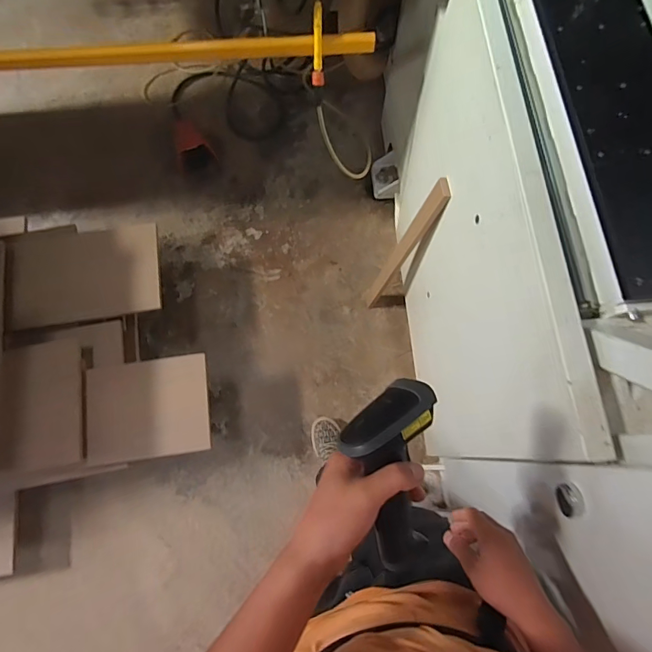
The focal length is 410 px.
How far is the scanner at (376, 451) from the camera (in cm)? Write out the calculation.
Edges: (402, 378), (385, 567)
Real size ~ 17.6 cm
Size in pixels = sqrt((402 - 385)**2 + (567 - 378)**2) = 190 px
Depth = focal length * real size / size in pixels = 410 * 17.6 / 190 = 38.0 cm
